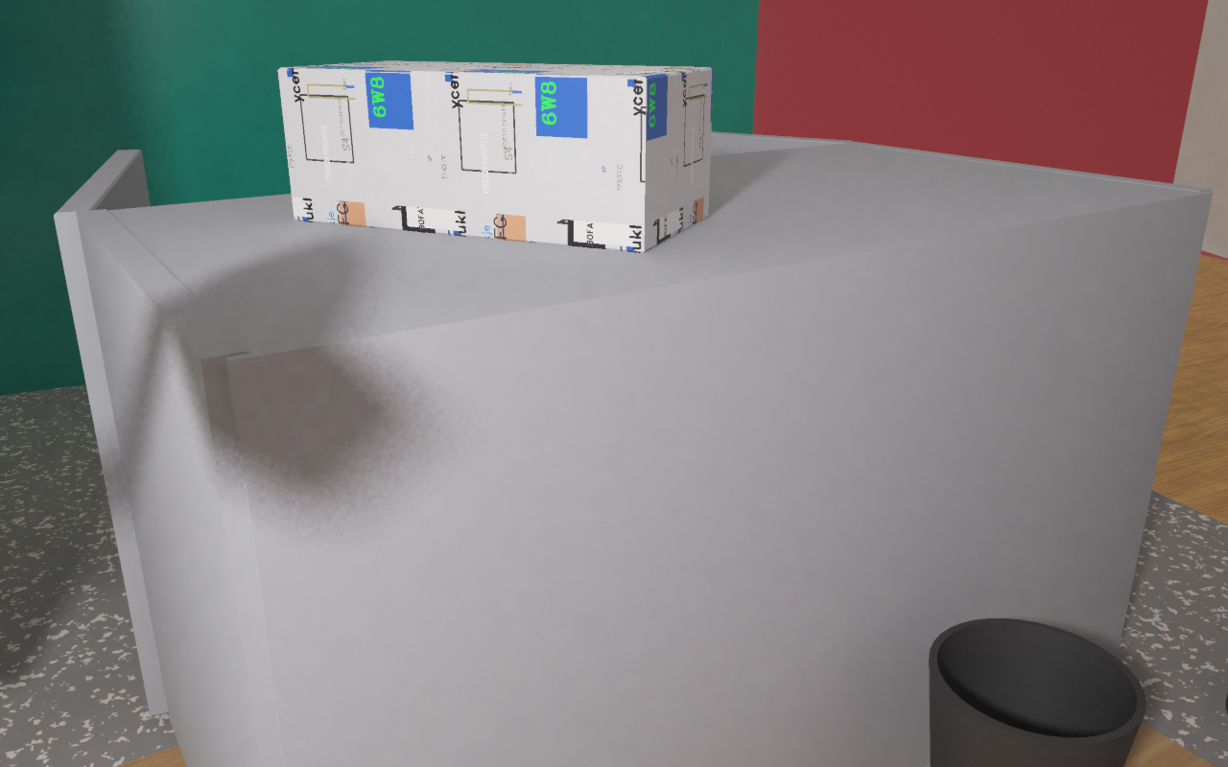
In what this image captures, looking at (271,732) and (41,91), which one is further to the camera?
(41,91)

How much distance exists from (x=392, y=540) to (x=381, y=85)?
0.172 m

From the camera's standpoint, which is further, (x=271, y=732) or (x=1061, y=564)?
(x=1061, y=564)

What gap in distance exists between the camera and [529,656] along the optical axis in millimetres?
307

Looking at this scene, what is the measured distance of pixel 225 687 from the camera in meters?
0.299

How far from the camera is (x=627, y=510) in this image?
0.313m

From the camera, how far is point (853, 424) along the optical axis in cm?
36.1

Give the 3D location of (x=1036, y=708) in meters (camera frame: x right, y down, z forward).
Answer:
(0.172, 0.132, 0.406)

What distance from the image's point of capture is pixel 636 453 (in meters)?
0.308

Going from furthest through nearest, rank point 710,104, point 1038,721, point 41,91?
point 41,91 > point 1038,721 > point 710,104

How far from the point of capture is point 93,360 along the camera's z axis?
0.427 metres

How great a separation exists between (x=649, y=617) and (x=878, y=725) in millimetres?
156

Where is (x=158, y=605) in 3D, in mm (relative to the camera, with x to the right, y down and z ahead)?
(-194, 95, 426)

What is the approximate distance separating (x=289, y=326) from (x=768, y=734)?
9.68 inches

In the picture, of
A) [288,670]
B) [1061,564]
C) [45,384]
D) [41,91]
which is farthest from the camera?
[45,384]

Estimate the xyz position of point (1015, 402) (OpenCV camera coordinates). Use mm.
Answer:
(167, 8, 415)

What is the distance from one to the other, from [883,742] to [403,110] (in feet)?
1.075

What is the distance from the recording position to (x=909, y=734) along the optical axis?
1.460 feet

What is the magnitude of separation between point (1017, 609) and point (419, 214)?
0.325 metres

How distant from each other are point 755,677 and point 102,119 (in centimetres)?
79.5

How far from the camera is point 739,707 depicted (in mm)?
372

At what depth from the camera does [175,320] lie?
0.851 feet
